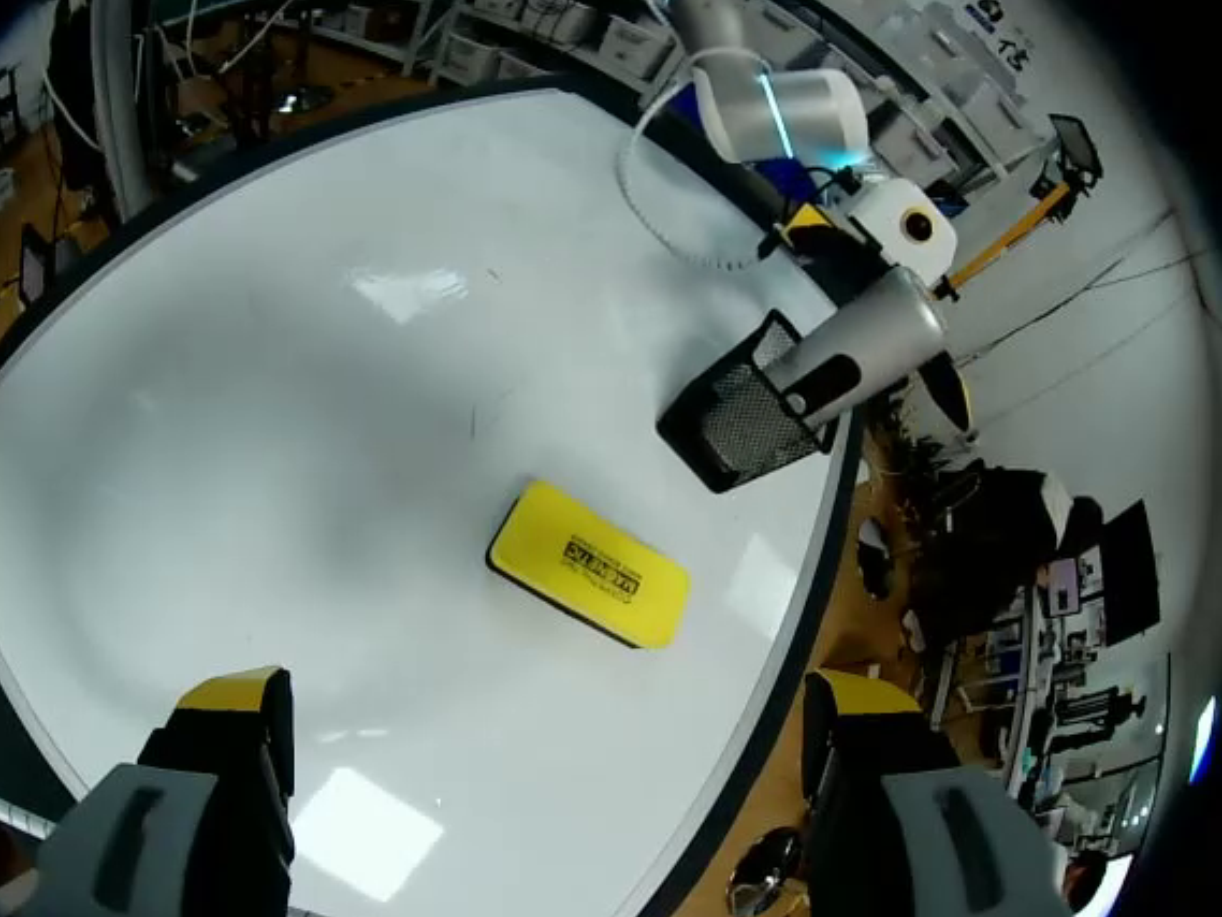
What's the distance to the eraser from the camera position?
22.3 cm
Before the grasp: does the eraser fit within a 10 cm grip aperture?
yep
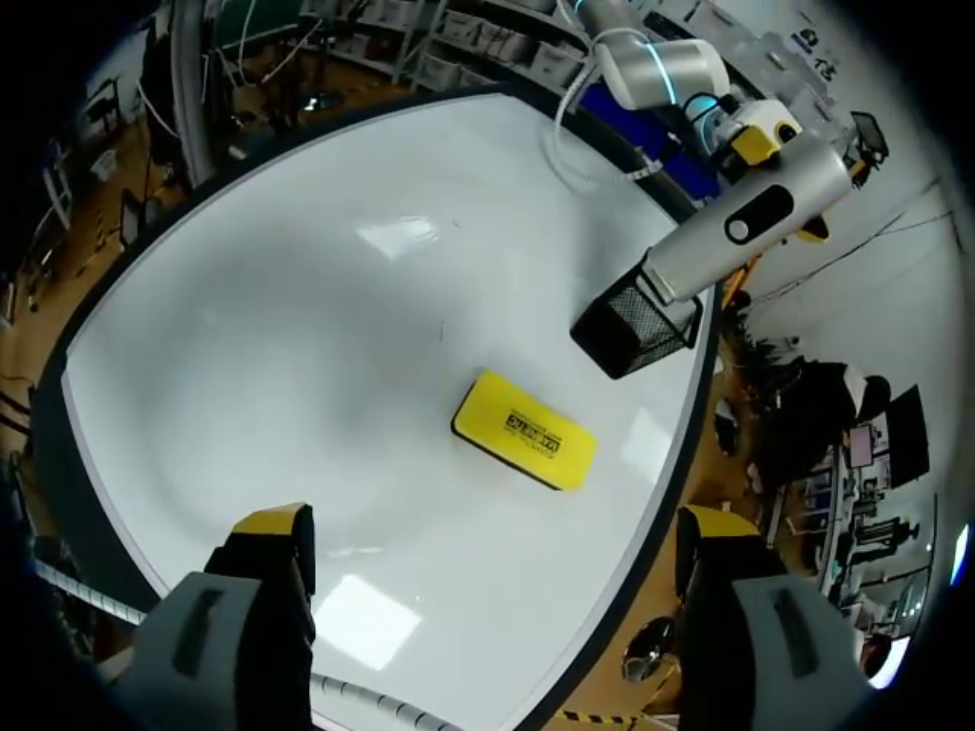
What's the distance to the eraser from the camera position?
22.4 cm
